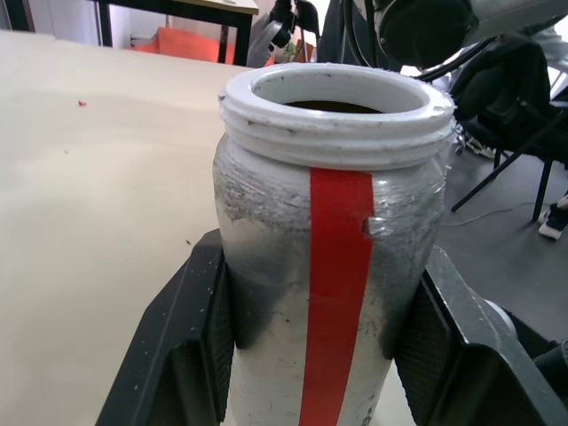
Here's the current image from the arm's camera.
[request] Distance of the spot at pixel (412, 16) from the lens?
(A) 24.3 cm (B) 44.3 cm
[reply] A
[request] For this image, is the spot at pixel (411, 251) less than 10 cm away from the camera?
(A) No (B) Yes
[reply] B
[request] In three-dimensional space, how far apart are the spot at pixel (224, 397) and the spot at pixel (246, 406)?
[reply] 2.0 cm
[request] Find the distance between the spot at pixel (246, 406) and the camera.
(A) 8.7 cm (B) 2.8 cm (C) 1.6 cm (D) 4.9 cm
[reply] A
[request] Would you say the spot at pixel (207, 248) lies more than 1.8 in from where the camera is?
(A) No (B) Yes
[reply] B
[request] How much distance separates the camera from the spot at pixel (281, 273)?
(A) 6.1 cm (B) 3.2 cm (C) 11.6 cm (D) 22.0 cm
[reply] A
